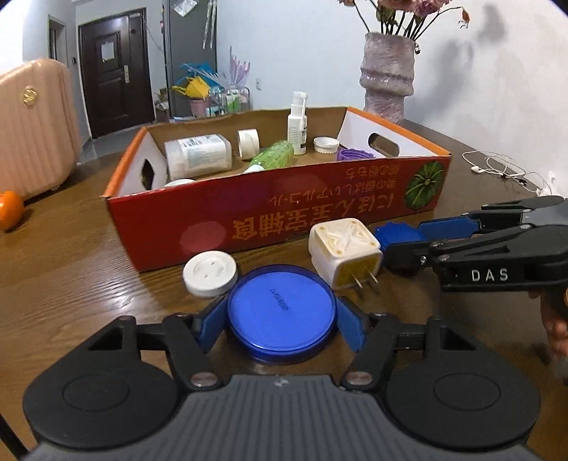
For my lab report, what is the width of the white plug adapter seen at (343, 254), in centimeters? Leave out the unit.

5.1

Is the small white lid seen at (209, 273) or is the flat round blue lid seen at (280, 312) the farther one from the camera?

small white lid

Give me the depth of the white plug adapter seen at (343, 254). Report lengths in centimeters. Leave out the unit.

16.7

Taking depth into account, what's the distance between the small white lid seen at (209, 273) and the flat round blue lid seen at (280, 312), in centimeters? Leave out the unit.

6.7

